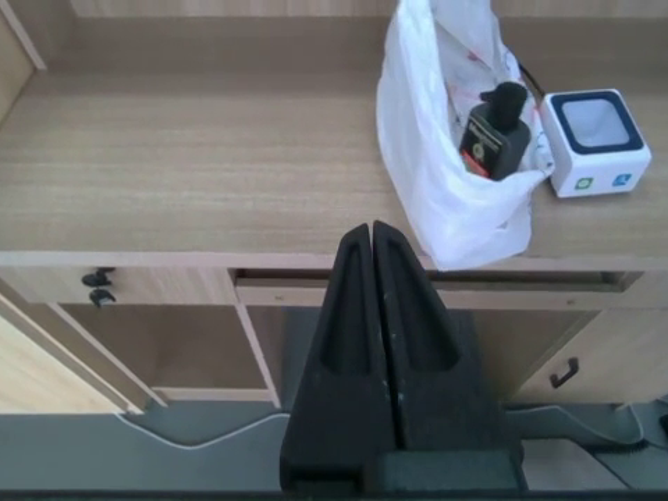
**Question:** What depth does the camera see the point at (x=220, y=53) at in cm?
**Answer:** 70.6

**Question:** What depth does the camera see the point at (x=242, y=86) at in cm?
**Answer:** 65.7

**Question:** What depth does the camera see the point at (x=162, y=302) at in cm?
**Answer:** 62.0

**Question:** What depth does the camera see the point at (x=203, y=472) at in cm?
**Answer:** 104.0

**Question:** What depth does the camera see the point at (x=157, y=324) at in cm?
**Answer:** 105.4

